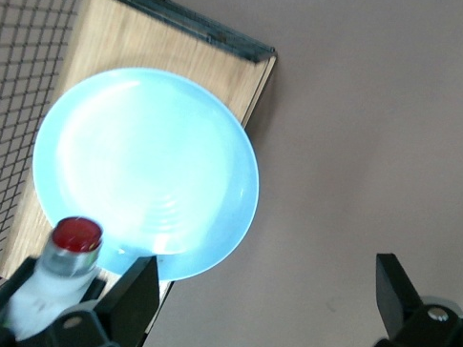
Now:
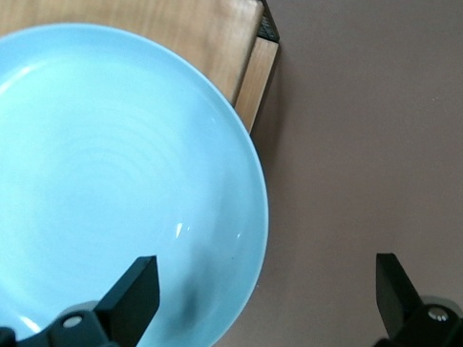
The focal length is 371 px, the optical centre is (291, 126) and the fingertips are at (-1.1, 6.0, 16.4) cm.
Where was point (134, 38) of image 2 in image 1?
[185, 82]
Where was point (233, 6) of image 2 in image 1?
[248, 66]
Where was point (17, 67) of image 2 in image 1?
[109, 87]
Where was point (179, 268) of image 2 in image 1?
[199, 214]
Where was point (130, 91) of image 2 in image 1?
[178, 109]
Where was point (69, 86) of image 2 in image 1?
[139, 101]
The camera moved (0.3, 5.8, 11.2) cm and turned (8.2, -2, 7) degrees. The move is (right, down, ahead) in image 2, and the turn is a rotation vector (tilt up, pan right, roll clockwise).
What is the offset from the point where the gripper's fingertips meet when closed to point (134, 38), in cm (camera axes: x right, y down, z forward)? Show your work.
In image 1: (185, 82)
Lens distortion: small
Corrected for the turn = (185, 82) rotated by (-8.2, 2, -7) degrees = (198, 148)
Parallax in y = 148 - 38 = 110 px
Pixels from centre = 148 - 126 = 22 px
Depth = (focal length × move down - pixels from centre × move ahead) / parallax = (371 × 5.8 - 22 × 11.2) / 110 = (2151.8 - 246.4) / 110 = 1905.4 / 110 = 17.3 cm
Right of the camera = (x - centre x) × depth / focal length = (134 - 291) × 17.3 / 371 = -7.3 cm
Down from the camera = (y - centre y) × depth / focal length = (38 - 126) × 17.3 / 371 = -4.1 cm
From the fingertips = (right, down, depth) - fingertips = (-7.3, -4.1, 17.3) - (-1.1, 6.0, 16.4) = (-6.2, -10.1, 0.9) cm
Between the fingers? no
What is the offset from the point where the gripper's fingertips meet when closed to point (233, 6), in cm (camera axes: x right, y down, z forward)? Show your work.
In image 1: (248, 66)
Lens distortion: small
Corrected for the turn = (248, 66) rotated by (-8.2, 2, -7) degrees = (258, 124)
Parallax in y = 124 - 6 = 118 px
Pixels from centre = 124 - 126 = -2 px
Depth = (focal length × move down - pixels from centre × move ahead) / parallax = (371 × 5.8 - (-2) × 11.2) / 118 = (2151.8 - (-22.4)) / 118 = 2174.2 / 118 = 18.4 cm
Right of the camera = (x - centre x) × depth / focal length = (233 - 291) × 18.4 / 371 = -2.9 cm
Down from the camera = (y - centre y) × depth / focal length = (6 - 126) × 18.4 / 371 = -6.0 cm
From the fingertips = (right, down, depth) - fingertips = (-2.9, -6.0, 18.4) - (-1.1, 6.0, 16.4) = (-1.8, -12.0, 2.0) cm
Between the fingers? no
